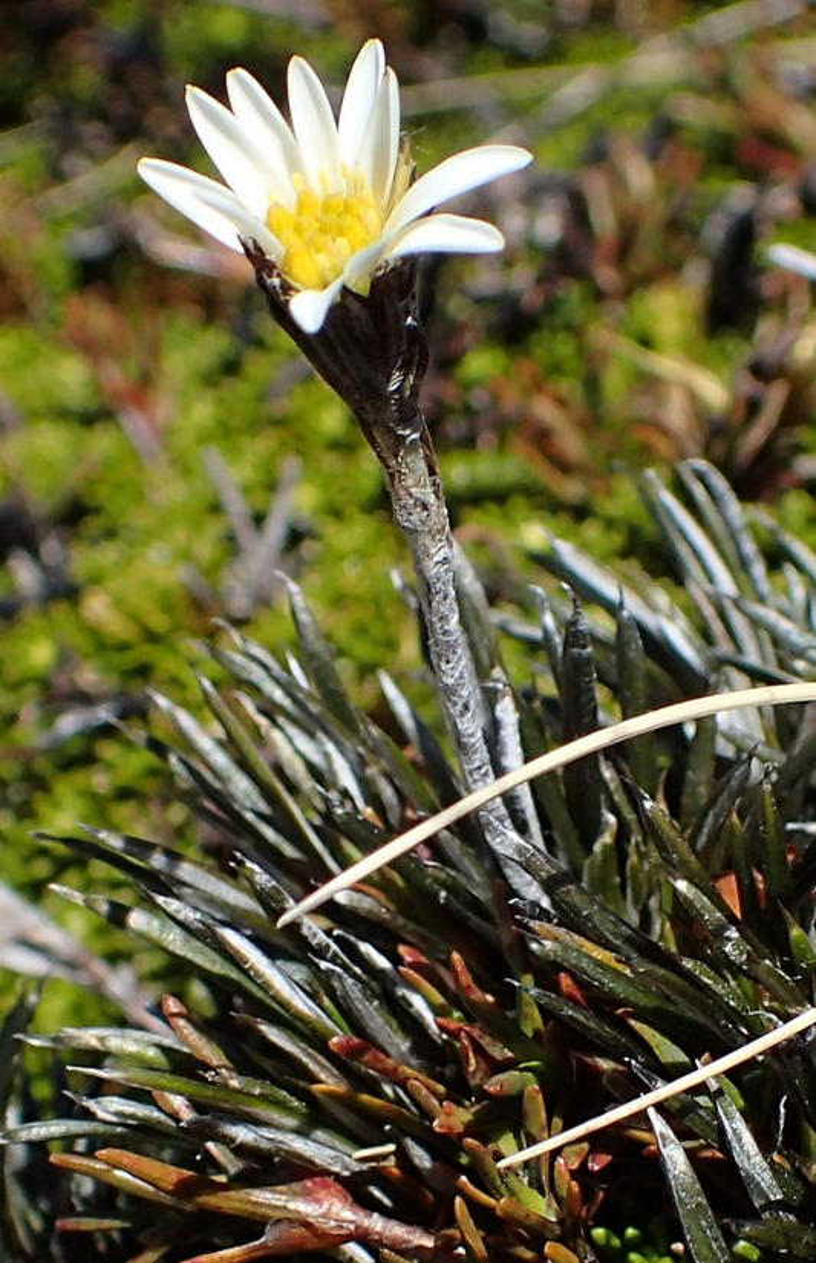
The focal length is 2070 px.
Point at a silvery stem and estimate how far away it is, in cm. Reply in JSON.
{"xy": [408, 460], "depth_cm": 11.5}
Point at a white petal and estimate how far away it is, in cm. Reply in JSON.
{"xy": [456, 179], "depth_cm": 11.0}
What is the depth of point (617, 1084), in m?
0.127
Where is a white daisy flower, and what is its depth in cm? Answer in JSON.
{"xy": [326, 181], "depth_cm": 12.3}
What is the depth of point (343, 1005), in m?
0.132
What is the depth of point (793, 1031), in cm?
12.0
